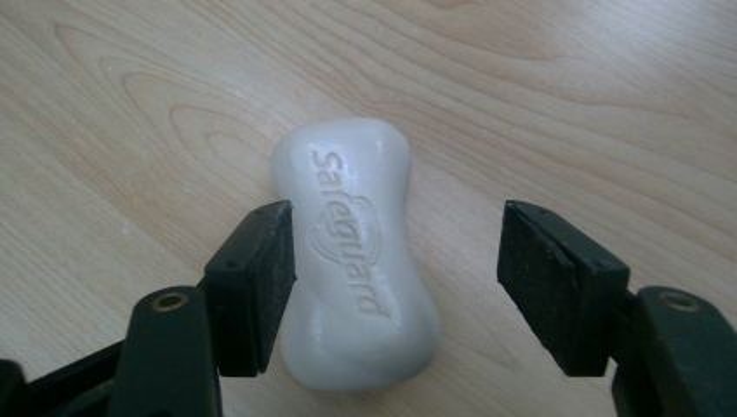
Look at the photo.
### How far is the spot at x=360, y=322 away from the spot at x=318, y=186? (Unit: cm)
The distance from the spot at x=360, y=322 to the spot at x=318, y=186 is 4.4 cm.

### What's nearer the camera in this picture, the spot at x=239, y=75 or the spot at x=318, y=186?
Between the spot at x=239, y=75 and the spot at x=318, y=186, the one closer to the camera is the spot at x=318, y=186.

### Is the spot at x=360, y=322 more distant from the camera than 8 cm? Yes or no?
yes

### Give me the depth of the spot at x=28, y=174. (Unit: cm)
Relative to the camera, the spot at x=28, y=174 sits at a depth of 15.7 cm.

